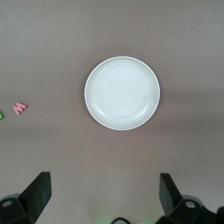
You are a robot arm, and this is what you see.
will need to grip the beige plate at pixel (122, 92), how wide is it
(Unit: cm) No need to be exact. 20 centimetres.
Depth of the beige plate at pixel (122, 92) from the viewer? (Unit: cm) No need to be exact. 51 centimetres.
